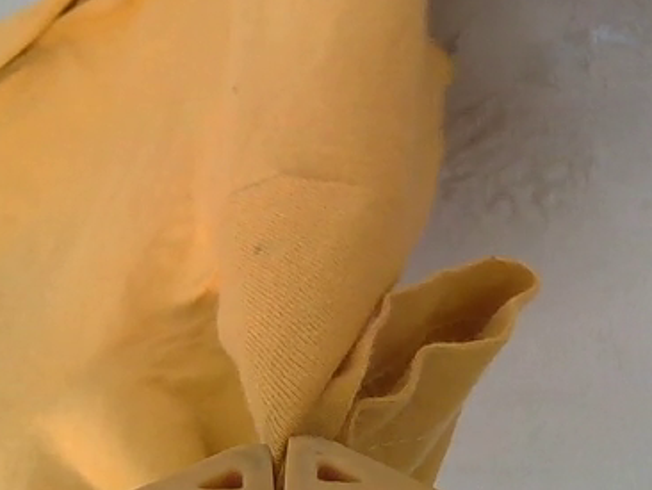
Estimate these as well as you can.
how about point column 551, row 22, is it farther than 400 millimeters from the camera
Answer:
No
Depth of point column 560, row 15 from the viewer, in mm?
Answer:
Approx. 324 millimeters
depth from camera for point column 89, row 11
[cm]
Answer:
Approx. 48.4 centimeters
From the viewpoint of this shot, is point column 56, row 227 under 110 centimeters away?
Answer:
Yes
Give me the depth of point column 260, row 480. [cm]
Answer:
Approx. 8.0 centimeters
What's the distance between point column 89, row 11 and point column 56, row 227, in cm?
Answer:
Approx. 15.6 centimeters
